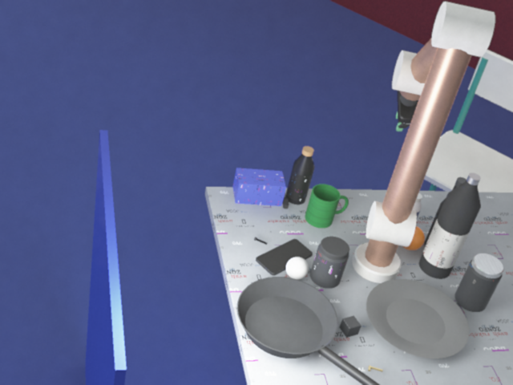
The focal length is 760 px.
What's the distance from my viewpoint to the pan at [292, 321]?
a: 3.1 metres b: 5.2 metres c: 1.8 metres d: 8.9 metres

c: 1.8 metres

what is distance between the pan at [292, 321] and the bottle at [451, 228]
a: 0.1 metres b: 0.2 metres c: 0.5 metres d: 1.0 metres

c: 0.5 metres

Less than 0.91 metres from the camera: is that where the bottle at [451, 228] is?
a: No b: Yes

a: No

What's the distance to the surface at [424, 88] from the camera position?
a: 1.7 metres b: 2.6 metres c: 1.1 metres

a: 1.7 metres

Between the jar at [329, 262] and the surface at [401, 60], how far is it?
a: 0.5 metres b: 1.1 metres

a: 0.5 metres

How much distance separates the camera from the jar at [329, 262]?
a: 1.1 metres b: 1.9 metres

b: 1.9 metres

